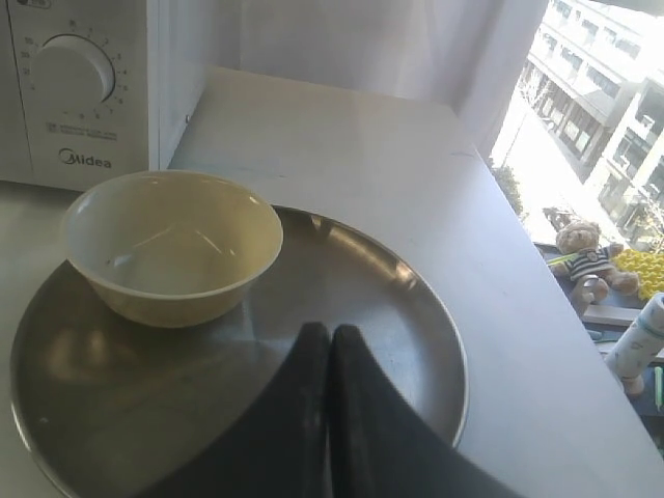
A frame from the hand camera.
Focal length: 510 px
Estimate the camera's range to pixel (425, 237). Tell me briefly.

Measured from the camera, pixel (425, 237) is 462 mm away.

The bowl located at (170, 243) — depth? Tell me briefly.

The depth of the bowl located at (170, 243) is 375 mm.

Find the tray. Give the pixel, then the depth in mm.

(394, 310), 362 mm

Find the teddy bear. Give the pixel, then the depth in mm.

(587, 260), 1520 mm

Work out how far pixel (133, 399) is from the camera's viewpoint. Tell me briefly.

The camera is separated from pixel (133, 399) by 270 mm.

